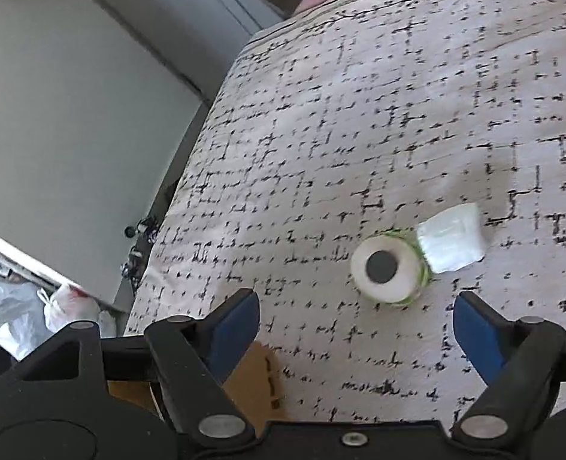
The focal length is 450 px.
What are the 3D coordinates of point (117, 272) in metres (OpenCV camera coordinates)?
(-0.584, 0.153, 1.492)

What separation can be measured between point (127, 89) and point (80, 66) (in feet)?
0.696

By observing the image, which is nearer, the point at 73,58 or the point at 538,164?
the point at 538,164

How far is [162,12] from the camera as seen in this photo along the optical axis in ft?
4.683

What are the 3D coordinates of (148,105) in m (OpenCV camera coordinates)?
(-0.525, -0.461, 1.619)

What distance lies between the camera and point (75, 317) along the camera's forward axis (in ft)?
4.453

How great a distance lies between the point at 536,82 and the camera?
0.309m

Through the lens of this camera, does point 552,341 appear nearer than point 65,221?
Yes

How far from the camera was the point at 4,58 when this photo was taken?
46.56 inches

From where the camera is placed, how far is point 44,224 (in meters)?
1.313

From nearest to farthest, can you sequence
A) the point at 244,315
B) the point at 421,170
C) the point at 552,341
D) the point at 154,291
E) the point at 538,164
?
the point at 552,341 → the point at 244,315 → the point at 538,164 → the point at 421,170 → the point at 154,291

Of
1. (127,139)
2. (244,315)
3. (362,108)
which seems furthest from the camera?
(127,139)

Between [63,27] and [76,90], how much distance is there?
0.239m

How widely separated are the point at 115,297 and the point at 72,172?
1.465 feet

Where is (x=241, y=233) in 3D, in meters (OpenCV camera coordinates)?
(-0.047, 0.004, 0.503)

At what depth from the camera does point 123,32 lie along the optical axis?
4.997 feet

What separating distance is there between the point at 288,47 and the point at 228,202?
26.6cm

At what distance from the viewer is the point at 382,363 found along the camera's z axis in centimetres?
30.6

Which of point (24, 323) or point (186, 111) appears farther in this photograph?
point (186, 111)

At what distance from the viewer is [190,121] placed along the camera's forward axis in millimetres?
1766

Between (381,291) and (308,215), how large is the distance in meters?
0.149

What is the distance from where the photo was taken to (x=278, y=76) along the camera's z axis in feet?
1.995

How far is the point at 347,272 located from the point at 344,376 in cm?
9.0
